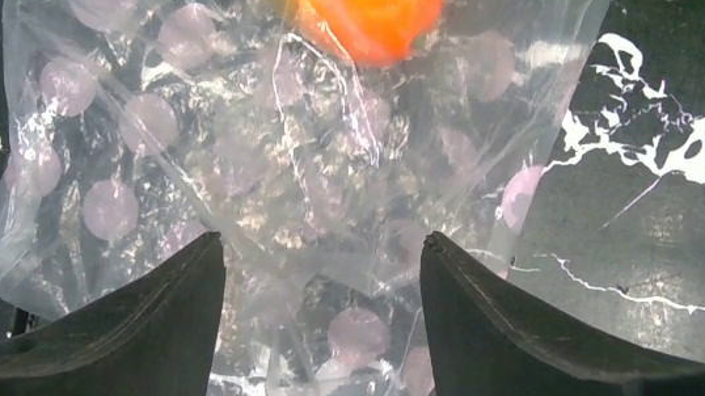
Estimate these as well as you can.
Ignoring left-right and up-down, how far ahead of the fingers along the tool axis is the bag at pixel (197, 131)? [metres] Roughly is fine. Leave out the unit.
0.09
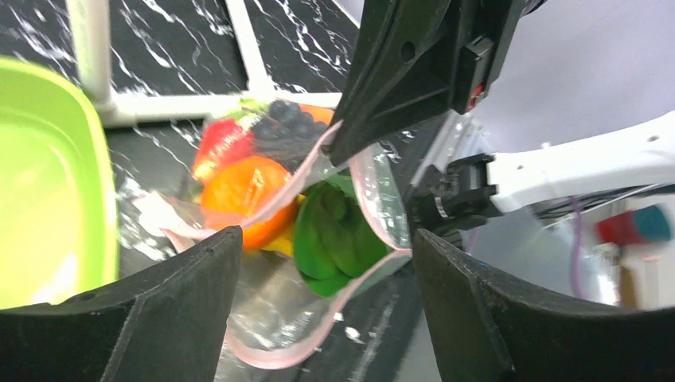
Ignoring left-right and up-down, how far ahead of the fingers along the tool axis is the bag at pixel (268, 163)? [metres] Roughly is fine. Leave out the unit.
0.13
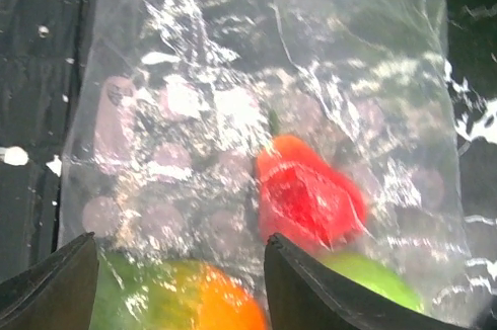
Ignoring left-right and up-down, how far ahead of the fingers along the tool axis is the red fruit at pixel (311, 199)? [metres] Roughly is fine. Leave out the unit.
0.06
